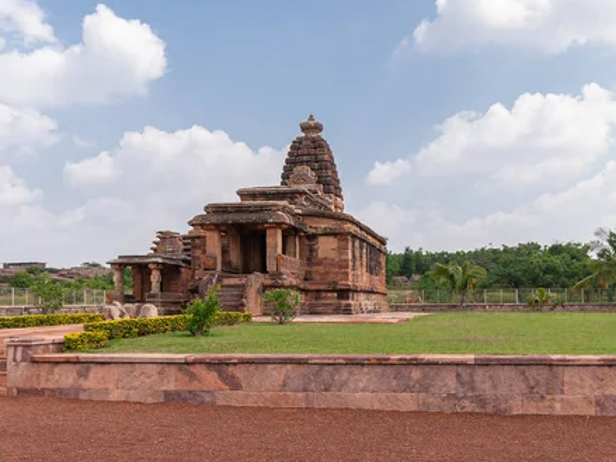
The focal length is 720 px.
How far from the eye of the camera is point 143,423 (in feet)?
28.5

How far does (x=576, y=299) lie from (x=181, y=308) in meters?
26.4

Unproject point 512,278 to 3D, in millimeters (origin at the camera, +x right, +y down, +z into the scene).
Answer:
(16890, 3939, 59325)

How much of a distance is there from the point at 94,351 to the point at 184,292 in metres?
23.2

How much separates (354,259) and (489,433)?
22416 millimetres

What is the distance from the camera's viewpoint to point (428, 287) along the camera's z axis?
61500 millimetres

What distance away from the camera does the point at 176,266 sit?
1403 inches

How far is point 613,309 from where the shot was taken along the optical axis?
4134cm

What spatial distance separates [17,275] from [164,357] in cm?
7085

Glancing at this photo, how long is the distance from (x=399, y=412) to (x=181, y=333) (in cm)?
743

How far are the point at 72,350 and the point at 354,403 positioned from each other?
4790 millimetres

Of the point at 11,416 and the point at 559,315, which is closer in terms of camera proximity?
the point at 11,416

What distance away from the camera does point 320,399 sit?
955 centimetres

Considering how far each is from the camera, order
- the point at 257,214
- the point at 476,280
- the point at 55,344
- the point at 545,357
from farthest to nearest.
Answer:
the point at 476,280
the point at 257,214
the point at 55,344
the point at 545,357

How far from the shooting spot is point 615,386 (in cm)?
899

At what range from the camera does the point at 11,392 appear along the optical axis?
35.1ft

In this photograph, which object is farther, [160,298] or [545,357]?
[160,298]

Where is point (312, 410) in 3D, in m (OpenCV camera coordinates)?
(0.05, 2.35, 9.41)

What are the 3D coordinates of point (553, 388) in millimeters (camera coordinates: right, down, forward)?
(3093, 1981, 9084)

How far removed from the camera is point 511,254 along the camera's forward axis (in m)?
70.1

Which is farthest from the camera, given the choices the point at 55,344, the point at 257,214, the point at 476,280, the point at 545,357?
the point at 476,280

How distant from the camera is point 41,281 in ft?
83.2

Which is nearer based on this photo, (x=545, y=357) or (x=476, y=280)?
(x=545, y=357)
